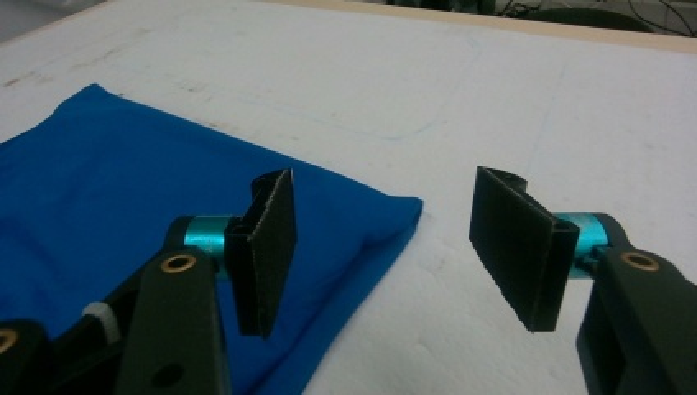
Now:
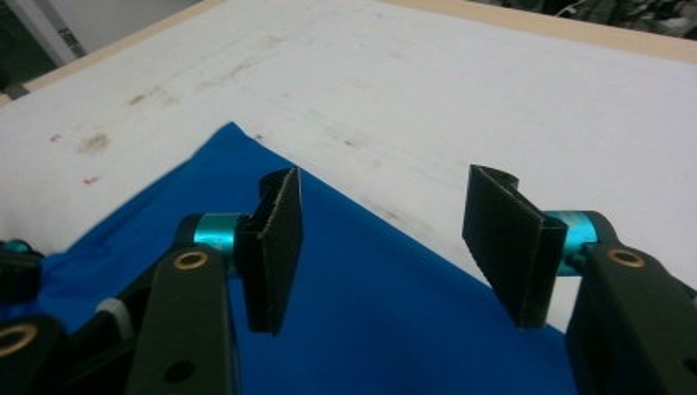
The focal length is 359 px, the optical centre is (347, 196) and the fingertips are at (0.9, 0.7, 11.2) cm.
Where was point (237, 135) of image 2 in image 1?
[99, 92]
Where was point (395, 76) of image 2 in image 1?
[236, 46]
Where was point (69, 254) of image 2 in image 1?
out of view
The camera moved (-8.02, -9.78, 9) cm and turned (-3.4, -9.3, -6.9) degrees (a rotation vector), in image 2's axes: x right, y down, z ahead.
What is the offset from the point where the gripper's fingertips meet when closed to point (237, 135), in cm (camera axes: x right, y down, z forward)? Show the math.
In image 1: (99, 92)
Lens distortion: small
Corrected for the turn = (99, 92) rotated by (3.4, 9.3, 6.9) degrees = (187, 55)
Disparity in y = 55 − 135 = -80 px
Pixels from centre = 55 − 196 = -141 px
Depth = (focal length × move down − pixels from centre × move ahead) ÷ disparity = (359 × (-9.78) − (-141) × 9) ÷ (-80) = (-3511.02 − (-1269)) ÷ (-80) = -2242.02 ÷ (-80) = 28.0 cm
Right of the camera ≈ -8.7 cm
Down from the camera ≈ -4.9 cm
From the fingertips = (right, down, depth) − fingertips = (-8.7, -4.9, 28.0) − (0.9, 0.7, 11.2) = (-9.6, -5.6, 16.8) cm
Would closing now pinch that exact spot? no
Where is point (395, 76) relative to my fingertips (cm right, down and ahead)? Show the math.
In image 1: (236, 46)
Lens distortion: small
Corrected for the turn = (236, 46) rotated by (3.4, 9.3, 6.9) degrees = (315, 17)
Disparity in x = 315 − 395 = -80 px
Pixels from centre = 315 − 347 = -32 px
Depth = (focal length × move right − pixels from centre × move ahead) ÷ disparity = (359 × (-8.02) − (-32) × 9) ÷ (-80) = (-2879.18 − (-288)) ÷ (-80) = -2591.18 ÷ (-80) = 32.4 cm
Right of the camera = (x − centre x) × depth ÷ focal length = (395 − 347) × 32.4 ÷ 359 = 4.3 cm
Down from the camera = (y − centre y) × depth ÷ focal length = (76 − 196) × 32.4 ÷ 359 = -10.8 cm
From the fingertips = (right, down, depth) − fingertips = (4.3, -10.8, 32.4) − (0.9, 0.7, 11.2) = (3.4, -11.5, 21.2) cm
Would closing now pinch that exact spot? no
